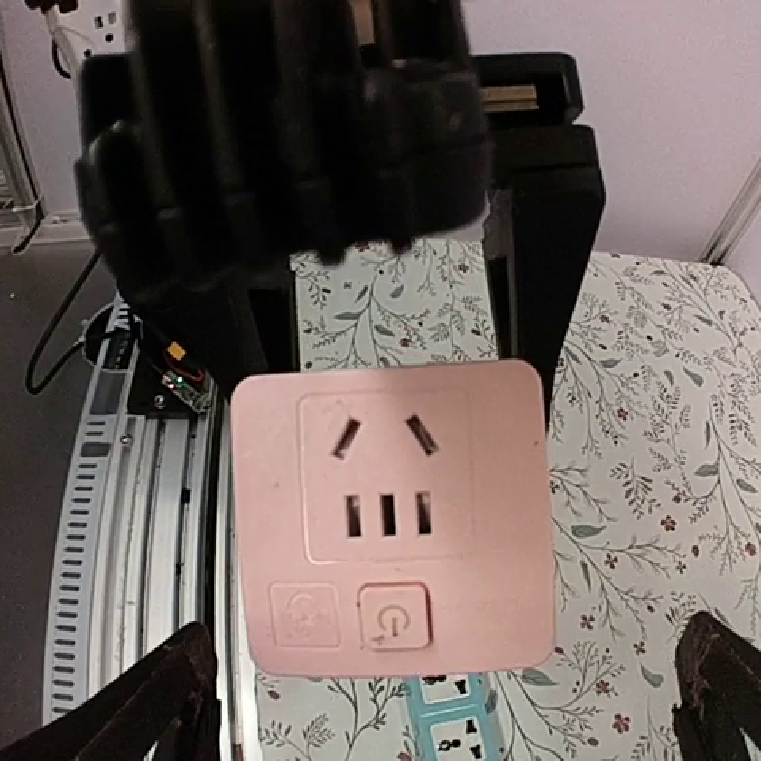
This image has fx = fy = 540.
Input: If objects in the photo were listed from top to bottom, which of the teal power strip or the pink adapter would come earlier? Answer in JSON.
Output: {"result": "the pink adapter"}
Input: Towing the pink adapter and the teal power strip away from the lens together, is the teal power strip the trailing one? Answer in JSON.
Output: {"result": "no"}
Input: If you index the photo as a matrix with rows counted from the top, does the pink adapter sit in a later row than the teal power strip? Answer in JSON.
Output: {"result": "no"}
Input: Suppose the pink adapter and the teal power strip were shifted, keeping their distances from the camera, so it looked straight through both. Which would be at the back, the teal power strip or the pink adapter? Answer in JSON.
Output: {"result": "the teal power strip"}
